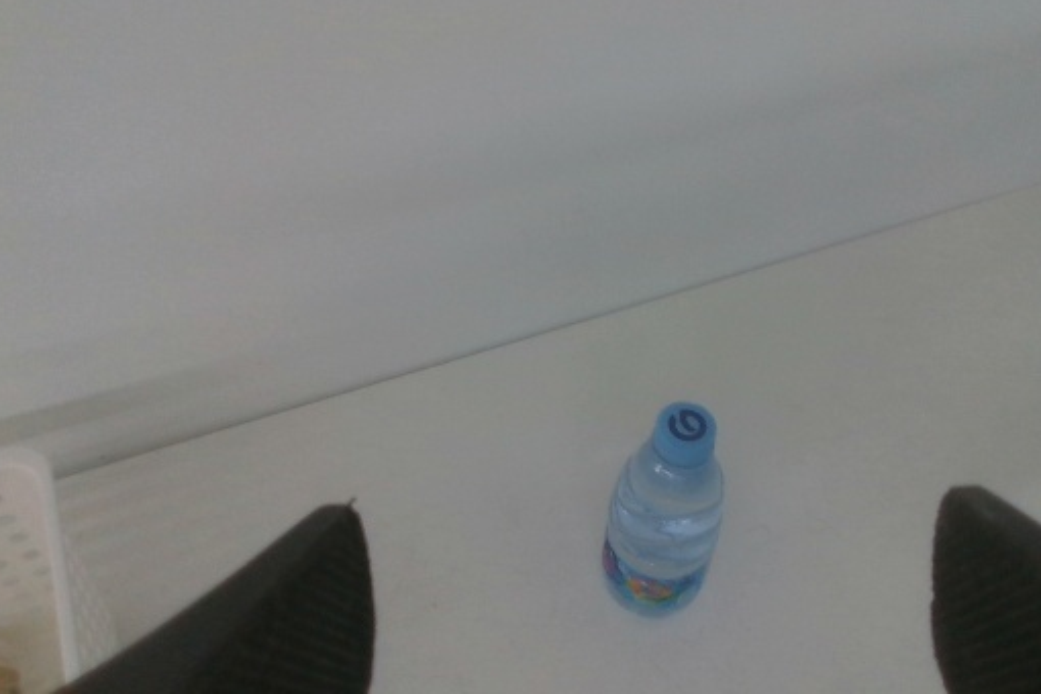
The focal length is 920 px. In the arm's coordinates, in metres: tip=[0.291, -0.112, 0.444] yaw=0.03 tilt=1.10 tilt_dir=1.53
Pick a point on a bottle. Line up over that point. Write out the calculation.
Bottle: pixel (664, 509)
Spot straight below the gripper: below the image
Offset right in the image ≈ 0.057 m
Offset up in the image ≈ 0.189 m
Image right, in the arm's axes = (cos(yaw), sin(yaw)) = (cos(0.03), sin(0.03)) = (1.000, 0.030)
Image up, in the arm's axes = (-sin(yaw), cos(yaw)) = (-0.030, 1.000)
Move = offset right · image right + offset up · image up = 0.057 · (1.000, 0.030) + 0.189 · (-0.030, 1.000) = (0.051, 0.191) m
Goal = tip + move = (0.291, -0.112) + (0.051, 0.191) = (0.342, 0.079) m
Length of the move = √(0.051² + 0.191²) = 0.198 m
Lined up already (within 0.02 m)? 0.198 ≥ 0.02, so no
